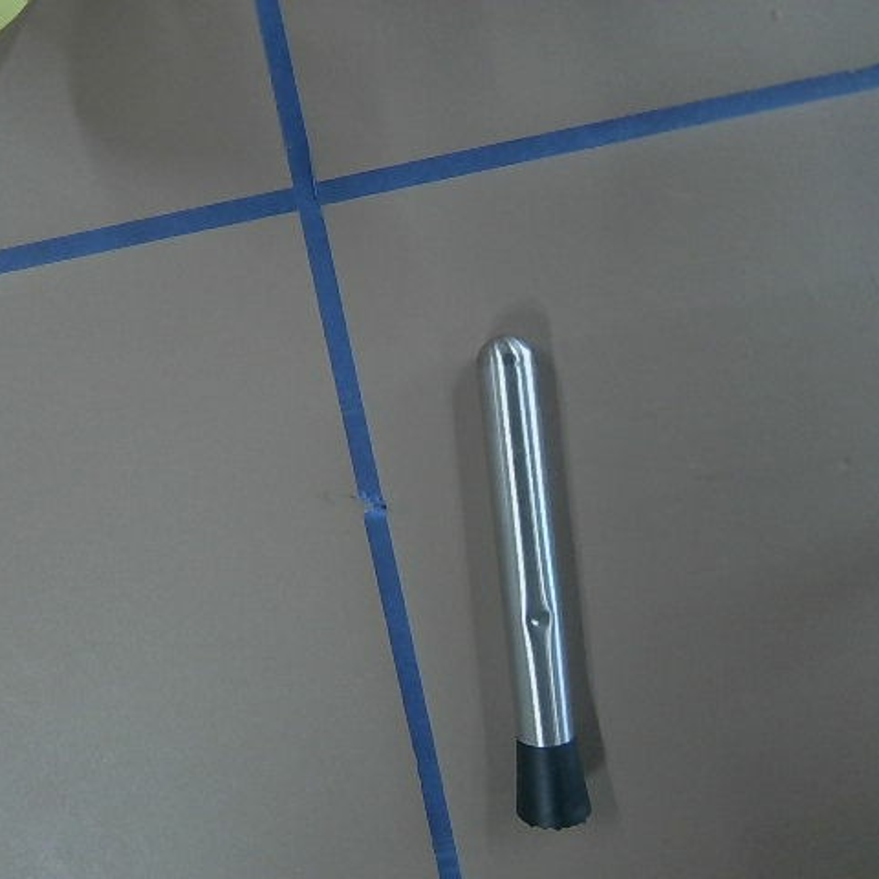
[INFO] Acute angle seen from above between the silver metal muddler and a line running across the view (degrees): 85 degrees
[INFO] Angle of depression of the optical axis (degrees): 82 degrees
